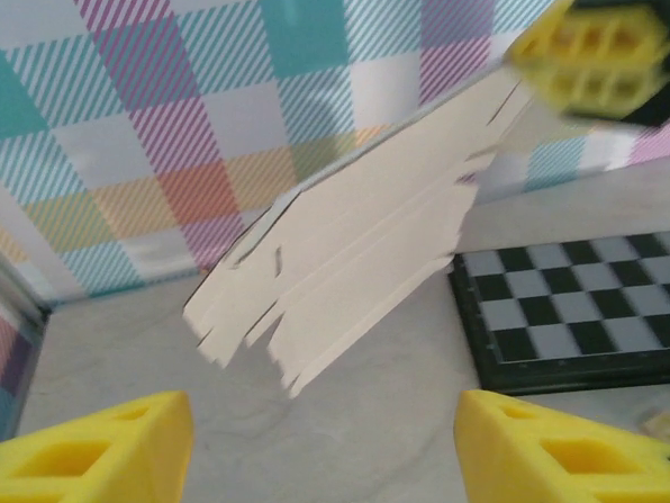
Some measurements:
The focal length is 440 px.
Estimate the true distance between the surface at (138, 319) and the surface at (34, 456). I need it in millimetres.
589 mm
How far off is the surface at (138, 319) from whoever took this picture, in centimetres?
60.5 cm
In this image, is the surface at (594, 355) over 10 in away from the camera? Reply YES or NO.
YES
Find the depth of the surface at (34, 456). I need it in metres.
0.065 m
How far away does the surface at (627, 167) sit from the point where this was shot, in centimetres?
72.2 cm
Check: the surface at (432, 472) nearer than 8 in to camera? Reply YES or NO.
NO
